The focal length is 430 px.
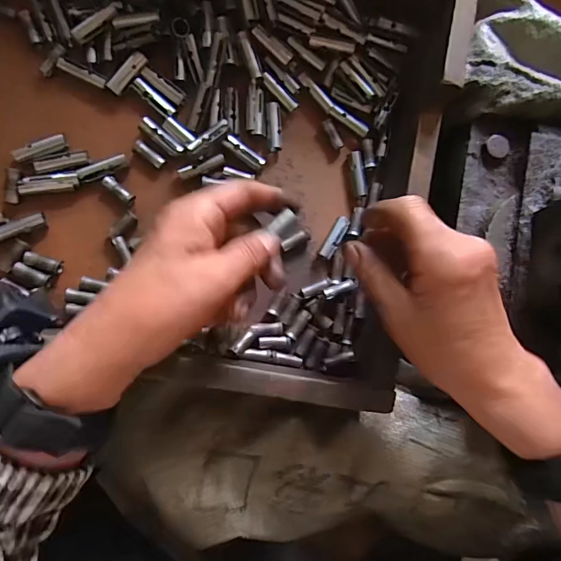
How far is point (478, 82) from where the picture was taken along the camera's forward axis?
1.106ft

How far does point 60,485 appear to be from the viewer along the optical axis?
226 millimetres

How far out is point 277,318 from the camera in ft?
1.11

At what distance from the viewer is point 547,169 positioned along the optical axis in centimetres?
32.9

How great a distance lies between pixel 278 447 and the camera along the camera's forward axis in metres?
0.34

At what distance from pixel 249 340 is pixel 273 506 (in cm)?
13.3

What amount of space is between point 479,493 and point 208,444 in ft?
0.73

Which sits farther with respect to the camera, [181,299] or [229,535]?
[229,535]

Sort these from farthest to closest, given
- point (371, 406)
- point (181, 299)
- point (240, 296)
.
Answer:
point (371, 406) > point (240, 296) > point (181, 299)

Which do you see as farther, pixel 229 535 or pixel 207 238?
pixel 229 535

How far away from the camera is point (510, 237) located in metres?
0.33

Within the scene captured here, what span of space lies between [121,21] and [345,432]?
1.163 feet

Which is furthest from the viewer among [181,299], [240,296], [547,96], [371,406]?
[547,96]

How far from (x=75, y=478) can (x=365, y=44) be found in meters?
0.37

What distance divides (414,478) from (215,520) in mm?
156

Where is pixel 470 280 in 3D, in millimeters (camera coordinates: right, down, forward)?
(99, 0, 224)

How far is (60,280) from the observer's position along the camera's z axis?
1.044ft

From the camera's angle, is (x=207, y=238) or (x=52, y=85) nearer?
(x=207, y=238)

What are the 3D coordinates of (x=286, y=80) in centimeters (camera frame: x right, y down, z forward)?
(0.5, -16.1, 34.7)

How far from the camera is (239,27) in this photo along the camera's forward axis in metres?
0.33

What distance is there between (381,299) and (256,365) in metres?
0.12

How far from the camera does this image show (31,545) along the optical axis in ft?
0.76

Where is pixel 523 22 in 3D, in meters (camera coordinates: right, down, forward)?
(0.191, -0.203, 0.339)
